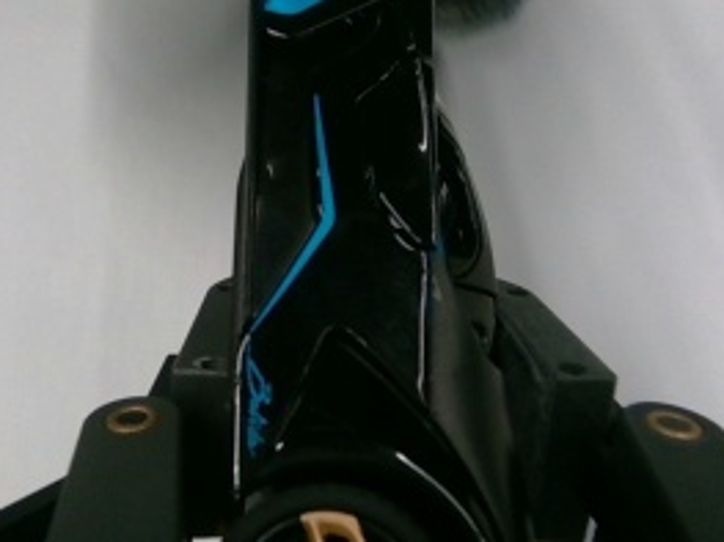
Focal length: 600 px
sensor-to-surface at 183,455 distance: 6.2 cm.
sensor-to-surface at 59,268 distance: 14.3 cm.
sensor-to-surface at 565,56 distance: 17.7 cm.
